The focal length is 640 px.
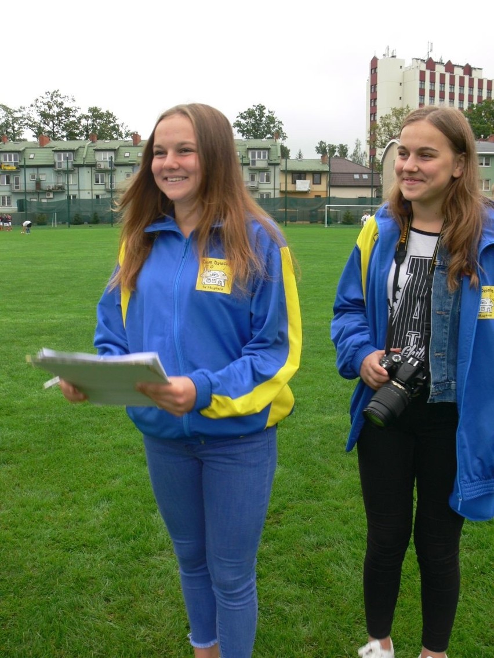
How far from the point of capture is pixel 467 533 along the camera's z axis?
3.62 meters

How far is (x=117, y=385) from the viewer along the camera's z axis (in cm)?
184

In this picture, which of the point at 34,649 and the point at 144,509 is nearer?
the point at 34,649

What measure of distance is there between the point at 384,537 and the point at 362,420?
45 cm

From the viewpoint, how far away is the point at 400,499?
7.96 ft

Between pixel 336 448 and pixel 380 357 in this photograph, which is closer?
pixel 380 357

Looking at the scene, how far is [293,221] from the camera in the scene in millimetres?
51125

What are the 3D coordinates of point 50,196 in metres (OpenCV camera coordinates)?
(-21.80, -14.72, 71.44)

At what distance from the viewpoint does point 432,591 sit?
245cm

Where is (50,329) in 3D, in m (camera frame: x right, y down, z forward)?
(-2.75, 0.00, 9.00)

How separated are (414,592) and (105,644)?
4.78ft

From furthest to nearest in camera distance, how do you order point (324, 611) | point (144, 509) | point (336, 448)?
point (336, 448), point (144, 509), point (324, 611)

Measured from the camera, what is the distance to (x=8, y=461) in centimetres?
460

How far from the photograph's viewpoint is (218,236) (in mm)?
2178

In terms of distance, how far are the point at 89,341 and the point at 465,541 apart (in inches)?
228

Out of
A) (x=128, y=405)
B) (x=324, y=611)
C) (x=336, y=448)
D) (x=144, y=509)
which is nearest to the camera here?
(x=128, y=405)

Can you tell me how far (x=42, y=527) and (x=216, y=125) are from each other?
2626 millimetres

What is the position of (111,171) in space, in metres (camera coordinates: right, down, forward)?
(-13.15, -15.28, 62.19)

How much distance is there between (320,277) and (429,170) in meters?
12.1

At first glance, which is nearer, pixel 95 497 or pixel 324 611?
pixel 324 611

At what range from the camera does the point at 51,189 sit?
70.3 m

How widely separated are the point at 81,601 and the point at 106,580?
0.60 ft

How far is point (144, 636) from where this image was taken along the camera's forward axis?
2.80m
